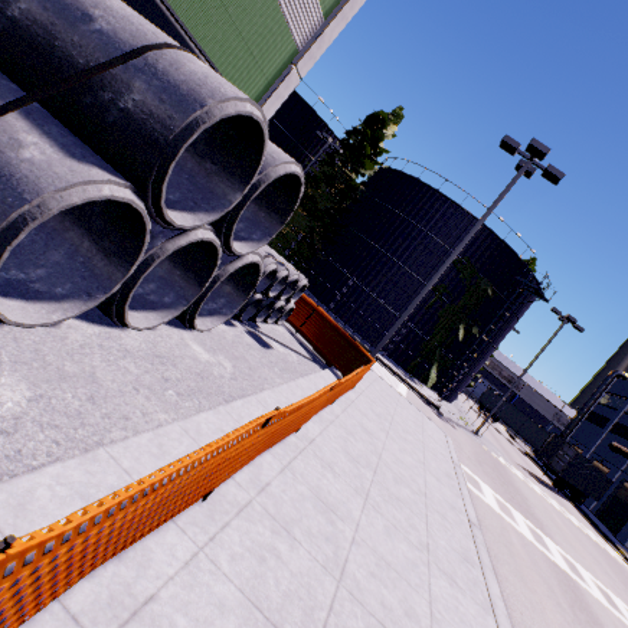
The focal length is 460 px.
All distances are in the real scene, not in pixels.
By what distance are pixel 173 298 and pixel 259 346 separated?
152 inches

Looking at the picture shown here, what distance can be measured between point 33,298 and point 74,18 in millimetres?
3468

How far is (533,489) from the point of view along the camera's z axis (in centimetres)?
2840

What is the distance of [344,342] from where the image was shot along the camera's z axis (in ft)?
50.2

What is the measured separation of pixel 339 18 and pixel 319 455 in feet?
52.4

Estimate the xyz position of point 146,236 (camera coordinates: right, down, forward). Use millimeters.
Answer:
(-2091, -995, 5958)

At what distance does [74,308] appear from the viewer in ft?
19.7

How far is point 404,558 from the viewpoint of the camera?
6.68 metres

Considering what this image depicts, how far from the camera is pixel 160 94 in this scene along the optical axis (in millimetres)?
5299

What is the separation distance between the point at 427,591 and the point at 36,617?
16.5 feet

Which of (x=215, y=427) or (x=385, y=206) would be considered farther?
(x=385, y=206)

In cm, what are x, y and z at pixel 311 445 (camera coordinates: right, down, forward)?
(0, 217, 794)

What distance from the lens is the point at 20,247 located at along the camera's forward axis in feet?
20.7

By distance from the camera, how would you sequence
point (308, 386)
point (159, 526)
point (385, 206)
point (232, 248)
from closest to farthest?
1. point (159, 526)
2. point (232, 248)
3. point (308, 386)
4. point (385, 206)

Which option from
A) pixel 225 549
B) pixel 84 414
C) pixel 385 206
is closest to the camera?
pixel 225 549

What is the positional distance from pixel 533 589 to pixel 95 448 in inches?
418

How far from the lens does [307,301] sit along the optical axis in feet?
54.9

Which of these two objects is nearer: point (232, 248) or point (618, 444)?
point (232, 248)

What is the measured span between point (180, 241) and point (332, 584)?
469 centimetres

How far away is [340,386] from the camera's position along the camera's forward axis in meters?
9.08

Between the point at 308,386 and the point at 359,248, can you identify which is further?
the point at 359,248

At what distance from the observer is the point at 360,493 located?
763cm

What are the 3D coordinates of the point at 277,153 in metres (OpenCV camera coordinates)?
(-0.60, -2.74, 7.68)
